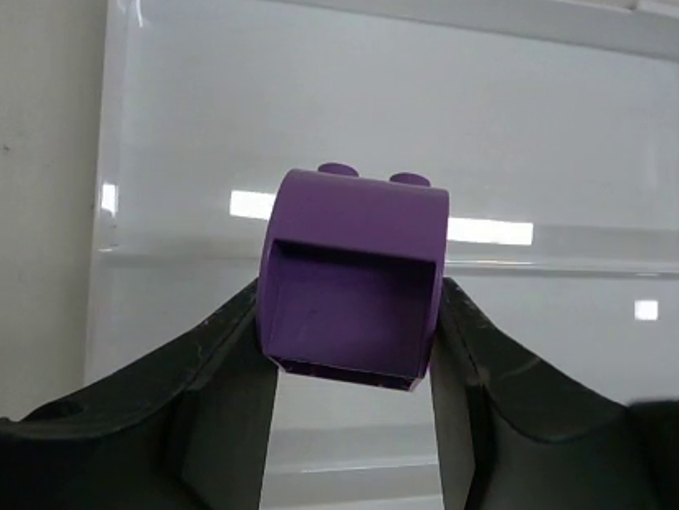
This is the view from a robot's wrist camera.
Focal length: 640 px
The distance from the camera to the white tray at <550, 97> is 27cm.
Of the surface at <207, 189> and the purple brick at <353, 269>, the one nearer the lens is the purple brick at <353, 269>.
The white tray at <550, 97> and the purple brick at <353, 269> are 18cm apart.
